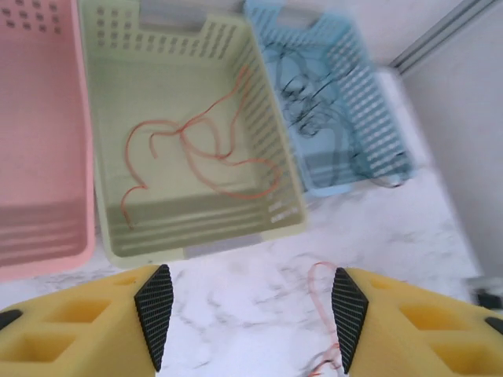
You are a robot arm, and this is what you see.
Carrying the green basket near column 205, row 245 to the pink basket near column 39, row 158 means a horizontal move to the left in the frame.
The way the green basket near column 205, row 245 must go, vertically in the frame, to land at the pink basket near column 39, row 158 is up.
